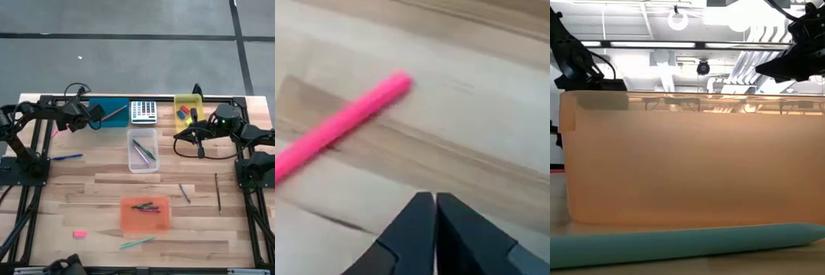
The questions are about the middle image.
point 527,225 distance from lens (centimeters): 13.1
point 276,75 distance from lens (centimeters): 15.5
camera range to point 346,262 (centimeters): 13.2
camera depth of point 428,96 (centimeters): 14.8
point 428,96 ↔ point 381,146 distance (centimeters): 2.6
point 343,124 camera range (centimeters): 14.4
